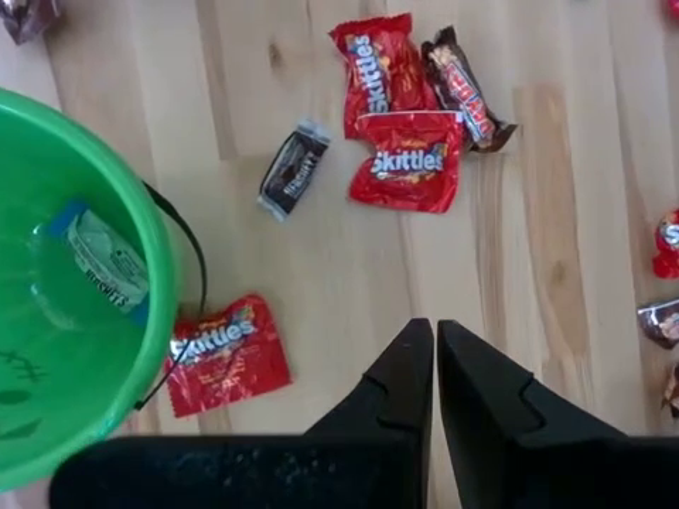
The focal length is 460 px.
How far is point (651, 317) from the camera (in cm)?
36.8
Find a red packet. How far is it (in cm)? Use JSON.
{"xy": [231, 368], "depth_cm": 32.2}
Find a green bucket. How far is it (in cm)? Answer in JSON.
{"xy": [48, 362], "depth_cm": 27.7}
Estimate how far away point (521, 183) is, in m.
0.354
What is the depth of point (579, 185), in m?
0.361
